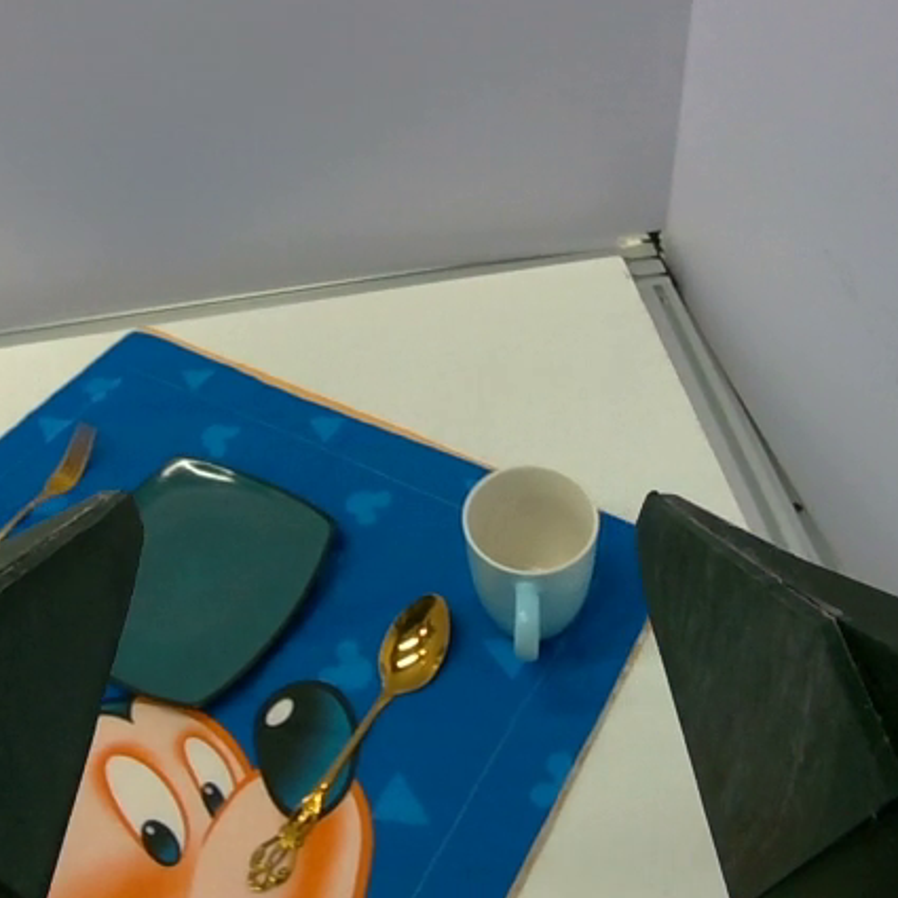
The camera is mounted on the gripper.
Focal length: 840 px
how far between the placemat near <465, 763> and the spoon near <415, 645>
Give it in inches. 3.1 in
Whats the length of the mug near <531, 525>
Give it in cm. 12.2 cm
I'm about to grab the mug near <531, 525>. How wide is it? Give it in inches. 2.8 in
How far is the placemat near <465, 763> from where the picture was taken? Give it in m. 0.501 m
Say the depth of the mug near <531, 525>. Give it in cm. 55.7 cm
